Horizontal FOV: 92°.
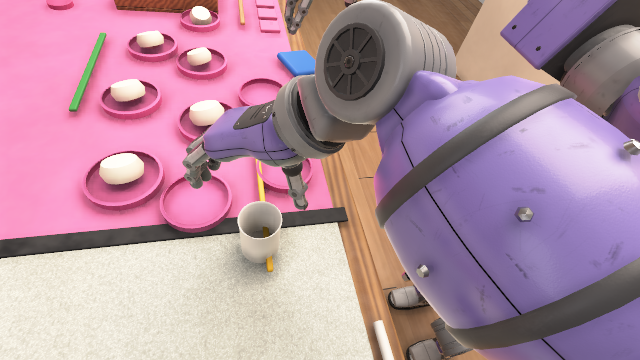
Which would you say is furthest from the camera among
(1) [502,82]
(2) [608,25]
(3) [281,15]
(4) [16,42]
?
(3) [281,15]

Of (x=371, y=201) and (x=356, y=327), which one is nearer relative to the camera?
(x=356, y=327)

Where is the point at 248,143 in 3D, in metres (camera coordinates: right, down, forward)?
(-0.059, -0.030, 0.256)

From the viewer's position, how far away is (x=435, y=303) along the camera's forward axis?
0.145 meters

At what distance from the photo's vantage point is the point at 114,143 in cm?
60.4

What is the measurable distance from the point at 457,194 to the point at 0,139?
78.5cm

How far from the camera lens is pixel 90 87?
0.689 m

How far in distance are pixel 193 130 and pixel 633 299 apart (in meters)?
0.674

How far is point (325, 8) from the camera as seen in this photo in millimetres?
2775

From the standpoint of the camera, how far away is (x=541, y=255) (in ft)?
0.348

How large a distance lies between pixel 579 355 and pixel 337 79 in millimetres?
159

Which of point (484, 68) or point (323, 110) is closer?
point (323, 110)

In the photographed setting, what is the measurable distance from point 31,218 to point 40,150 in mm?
151

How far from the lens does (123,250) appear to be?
48.0 centimetres

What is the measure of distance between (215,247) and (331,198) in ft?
0.751

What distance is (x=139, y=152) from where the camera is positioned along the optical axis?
580 millimetres

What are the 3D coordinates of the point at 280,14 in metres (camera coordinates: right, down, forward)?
(-0.130, -0.545, 1.029)

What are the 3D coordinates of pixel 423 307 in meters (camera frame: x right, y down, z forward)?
(0.409, 0.504, 1.236)

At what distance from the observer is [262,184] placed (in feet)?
1.879

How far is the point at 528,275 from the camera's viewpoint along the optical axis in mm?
108

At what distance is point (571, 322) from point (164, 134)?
681mm

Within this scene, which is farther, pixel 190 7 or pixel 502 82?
pixel 190 7

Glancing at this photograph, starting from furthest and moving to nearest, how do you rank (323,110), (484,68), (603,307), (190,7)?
(484,68) > (190,7) > (323,110) > (603,307)
